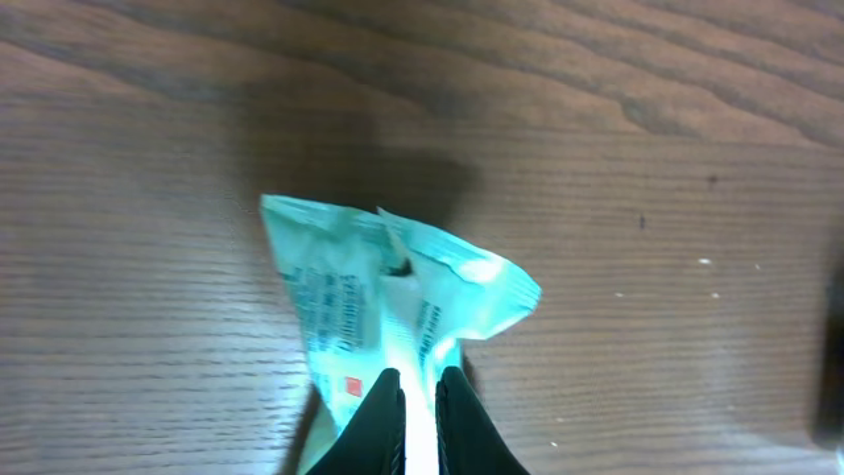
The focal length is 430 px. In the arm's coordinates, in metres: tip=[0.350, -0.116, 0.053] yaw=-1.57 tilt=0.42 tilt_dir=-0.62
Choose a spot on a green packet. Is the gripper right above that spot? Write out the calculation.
Green packet: at (400, 290)
Spot straight below the gripper: (378, 310)
Gap right in the image: about 0.001 m
Gap up in the image: about 0.016 m
Image right, in the arm's axes = (cos(yaw), sin(yaw)) = (cos(-1.57), sin(-1.57)) = (0.001, -1.000)
Image up, in the arm's axes = (-sin(yaw), cos(yaw)) = (1.000, 0.001)
Move = gap right * image right + gap up * image up = 0.001 * (0.001, -1.000) + 0.016 * (1.000, 0.001) = (0.016, -0.001) m
New position = tip + move = (0.350, -0.116) + (0.016, -0.001) = (0.366, -0.117) m
Distance to move = sqrt(0.016^2 + (-0.001)^2) = 0.016 m
Lined up (within 0.02 m)? 0.016 < 0.02, so yes
